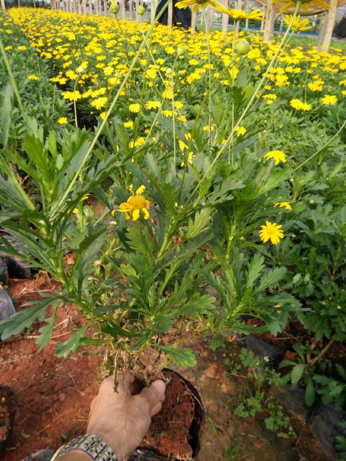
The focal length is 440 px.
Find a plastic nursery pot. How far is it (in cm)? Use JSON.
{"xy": [264, 349], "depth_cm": 94.9}
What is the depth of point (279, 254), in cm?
86.3
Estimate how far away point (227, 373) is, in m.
1.00
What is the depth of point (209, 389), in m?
0.96
